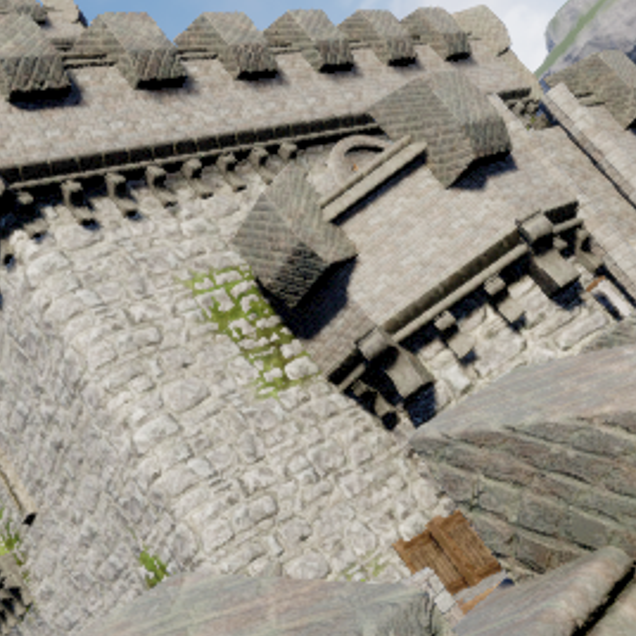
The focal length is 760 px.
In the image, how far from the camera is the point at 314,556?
482 inches

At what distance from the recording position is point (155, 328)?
1340 centimetres

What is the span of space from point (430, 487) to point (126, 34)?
37.4 feet

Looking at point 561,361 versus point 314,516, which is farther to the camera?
point 314,516

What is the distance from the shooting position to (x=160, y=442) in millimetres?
12158

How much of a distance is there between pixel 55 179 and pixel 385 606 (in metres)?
13.2

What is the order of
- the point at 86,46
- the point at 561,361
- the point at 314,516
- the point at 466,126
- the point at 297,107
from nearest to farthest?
the point at 561,361 < the point at 314,516 < the point at 466,126 < the point at 86,46 < the point at 297,107

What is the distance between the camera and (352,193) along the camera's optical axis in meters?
14.3

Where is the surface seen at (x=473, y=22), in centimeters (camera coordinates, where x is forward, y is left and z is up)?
(2783, -505, 986)

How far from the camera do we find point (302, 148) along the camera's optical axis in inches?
752

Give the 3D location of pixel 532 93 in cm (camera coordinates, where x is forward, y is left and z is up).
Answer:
(2726, -692, 730)

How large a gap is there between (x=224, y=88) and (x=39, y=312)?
7.82 m

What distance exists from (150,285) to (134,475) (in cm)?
360

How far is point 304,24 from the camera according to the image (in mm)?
20926

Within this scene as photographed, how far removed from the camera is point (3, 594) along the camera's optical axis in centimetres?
1751

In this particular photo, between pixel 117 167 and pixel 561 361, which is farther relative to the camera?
pixel 117 167

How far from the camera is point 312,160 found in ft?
62.5

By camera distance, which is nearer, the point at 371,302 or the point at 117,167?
the point at 371,302

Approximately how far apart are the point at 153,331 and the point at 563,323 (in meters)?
7.23

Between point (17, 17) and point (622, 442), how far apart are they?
15.2 metres

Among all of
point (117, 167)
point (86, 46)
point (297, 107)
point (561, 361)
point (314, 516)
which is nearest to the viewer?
point (561, 361)

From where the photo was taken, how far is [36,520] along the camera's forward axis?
15723 mm

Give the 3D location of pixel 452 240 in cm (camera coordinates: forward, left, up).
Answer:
(1408, -229, 131)
